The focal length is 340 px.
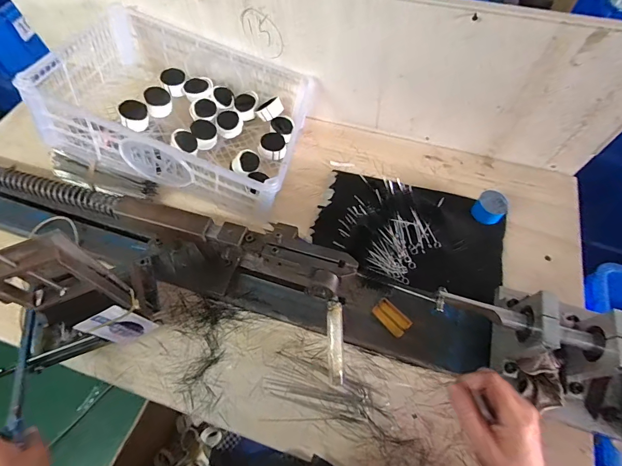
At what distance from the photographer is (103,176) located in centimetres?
59.0

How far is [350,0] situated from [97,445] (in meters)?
1.383

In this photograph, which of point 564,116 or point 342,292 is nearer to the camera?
point 342,292

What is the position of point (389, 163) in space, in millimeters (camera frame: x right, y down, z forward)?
(158, -140, 684)

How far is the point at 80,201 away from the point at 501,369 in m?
0.580

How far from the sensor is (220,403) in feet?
1.567

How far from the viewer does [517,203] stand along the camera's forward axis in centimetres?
61.5

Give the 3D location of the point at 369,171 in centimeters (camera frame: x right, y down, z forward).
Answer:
(11.6, -12.2, 67.2)

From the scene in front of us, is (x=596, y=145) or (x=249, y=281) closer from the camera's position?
(x=249, y=281)

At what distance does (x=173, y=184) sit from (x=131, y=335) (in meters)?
0.268

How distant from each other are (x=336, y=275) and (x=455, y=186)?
385 millimetres

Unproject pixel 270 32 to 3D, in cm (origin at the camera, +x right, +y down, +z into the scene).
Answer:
(-7.2, -35.3, 60.1)

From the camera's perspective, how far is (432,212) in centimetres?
59.4

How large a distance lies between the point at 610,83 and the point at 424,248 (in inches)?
14.10

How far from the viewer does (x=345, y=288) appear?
51.2 cm

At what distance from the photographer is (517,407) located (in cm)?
31.6

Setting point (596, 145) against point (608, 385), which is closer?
point (608, 385)

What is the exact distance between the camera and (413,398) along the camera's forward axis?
475 mm

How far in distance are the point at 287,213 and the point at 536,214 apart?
447 millimetres

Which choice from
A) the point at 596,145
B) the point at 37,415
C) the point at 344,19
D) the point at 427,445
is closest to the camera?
the point at 427,445

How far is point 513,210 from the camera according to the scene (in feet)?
1.994

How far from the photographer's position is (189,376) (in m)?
0.494

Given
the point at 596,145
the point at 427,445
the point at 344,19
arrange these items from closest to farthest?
the point at 427,445, the point at 344,19, the point at 596,145
